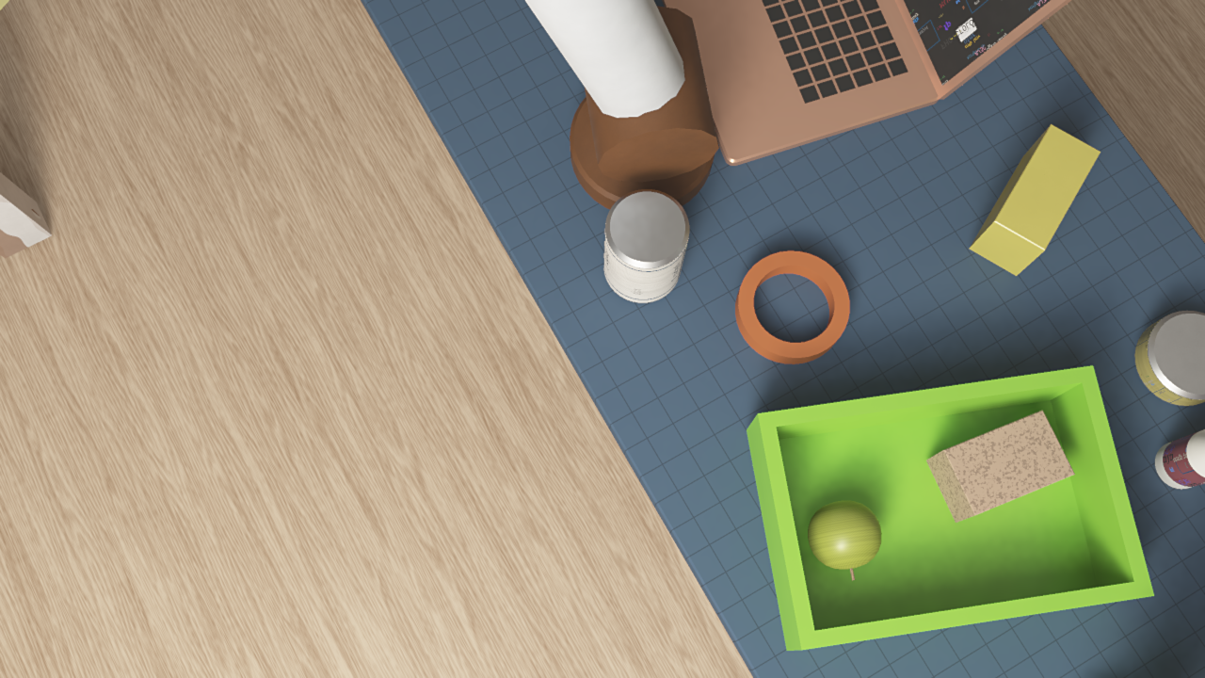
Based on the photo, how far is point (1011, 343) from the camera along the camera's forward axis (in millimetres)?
1107

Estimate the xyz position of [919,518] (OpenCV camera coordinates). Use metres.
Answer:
(0.288, 0.163, 1.059)

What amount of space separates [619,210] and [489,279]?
856mm

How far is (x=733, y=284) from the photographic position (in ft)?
3.671

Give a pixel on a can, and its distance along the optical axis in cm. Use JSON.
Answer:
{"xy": [645, 245], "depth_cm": 101.2}

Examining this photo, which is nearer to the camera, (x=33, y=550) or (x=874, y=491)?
(x=874, y=491)

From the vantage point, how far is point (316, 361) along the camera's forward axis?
181.5cm

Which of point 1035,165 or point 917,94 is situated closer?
point 1035,165

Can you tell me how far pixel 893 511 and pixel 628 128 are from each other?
421 millimetres

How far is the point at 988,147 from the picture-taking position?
1.160 meters

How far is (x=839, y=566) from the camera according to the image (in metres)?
1.006

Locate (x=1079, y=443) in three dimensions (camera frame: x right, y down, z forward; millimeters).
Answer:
(426, 93, 1042)

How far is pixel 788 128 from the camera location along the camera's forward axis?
1150mm

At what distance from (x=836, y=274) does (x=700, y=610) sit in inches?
30.69

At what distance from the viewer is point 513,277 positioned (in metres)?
1.855

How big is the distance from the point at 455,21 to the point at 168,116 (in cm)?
92.6

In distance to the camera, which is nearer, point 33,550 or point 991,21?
point 991,21

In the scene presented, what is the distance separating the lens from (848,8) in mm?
1185
